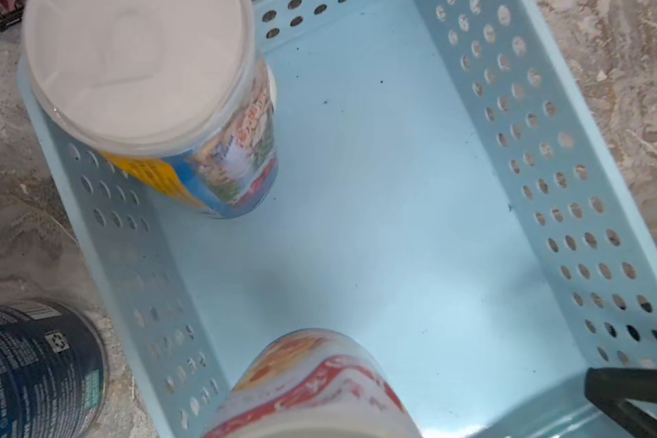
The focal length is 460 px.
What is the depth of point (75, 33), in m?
0.126
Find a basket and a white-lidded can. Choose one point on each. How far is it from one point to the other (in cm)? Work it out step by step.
Basket: pixel (447, 230), depth ≈ 27.0 cm
White-lidded can: pixel (149, 72), depth ≈ 12.6 cm
Difference across the image ≈ 12.8 cm
Depth difference = 27.0 - 12.6 = 14.4 cm
Straight-line distance = √(difference across the image² + depth difference²) = √(12.8² + 14.4²) = 19.3 cm
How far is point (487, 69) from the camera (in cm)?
23.7
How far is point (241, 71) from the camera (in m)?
0.129
